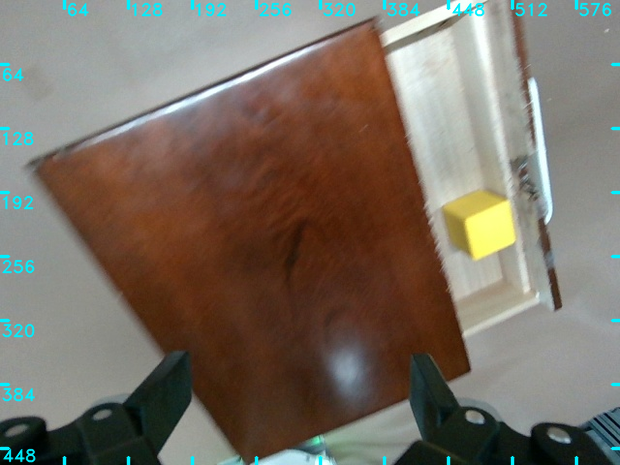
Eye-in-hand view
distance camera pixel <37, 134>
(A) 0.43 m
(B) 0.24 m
(A)
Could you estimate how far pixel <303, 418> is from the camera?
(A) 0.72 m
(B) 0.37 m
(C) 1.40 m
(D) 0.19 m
(B)
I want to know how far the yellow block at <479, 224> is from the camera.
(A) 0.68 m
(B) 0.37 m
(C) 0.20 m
(B)
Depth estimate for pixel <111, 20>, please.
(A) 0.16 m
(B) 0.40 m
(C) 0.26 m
(B)
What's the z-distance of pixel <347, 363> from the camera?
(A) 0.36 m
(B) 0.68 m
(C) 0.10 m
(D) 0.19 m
(A)
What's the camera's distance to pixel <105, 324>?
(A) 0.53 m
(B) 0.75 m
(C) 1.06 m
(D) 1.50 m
(A)
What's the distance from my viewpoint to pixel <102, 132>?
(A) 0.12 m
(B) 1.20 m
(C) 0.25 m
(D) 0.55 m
(C)
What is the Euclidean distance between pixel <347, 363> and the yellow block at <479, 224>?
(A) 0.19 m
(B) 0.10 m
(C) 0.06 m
(A)
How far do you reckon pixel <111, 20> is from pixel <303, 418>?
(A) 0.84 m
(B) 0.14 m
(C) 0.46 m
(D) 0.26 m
(C)
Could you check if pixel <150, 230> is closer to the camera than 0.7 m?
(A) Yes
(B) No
(A)
